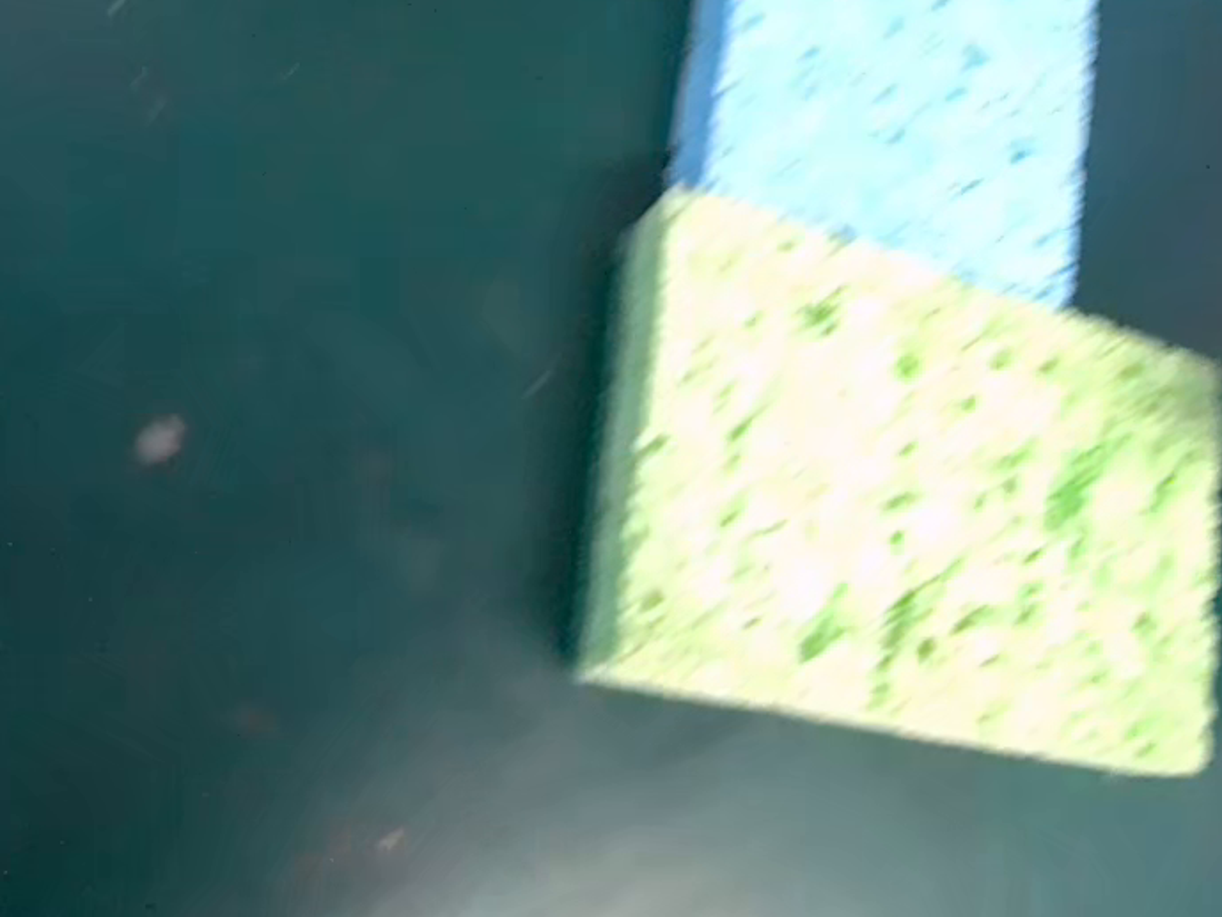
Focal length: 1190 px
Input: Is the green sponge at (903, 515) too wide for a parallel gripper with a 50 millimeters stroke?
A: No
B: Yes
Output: B
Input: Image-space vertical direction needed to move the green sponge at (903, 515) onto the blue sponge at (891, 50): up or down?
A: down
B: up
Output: B
